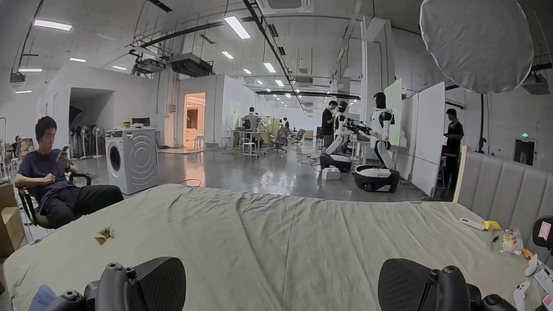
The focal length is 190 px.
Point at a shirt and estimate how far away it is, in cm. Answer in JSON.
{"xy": [328, 127], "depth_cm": 446.4}
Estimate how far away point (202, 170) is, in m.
3.786
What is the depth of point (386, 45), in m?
4.818
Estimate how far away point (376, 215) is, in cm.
79.3
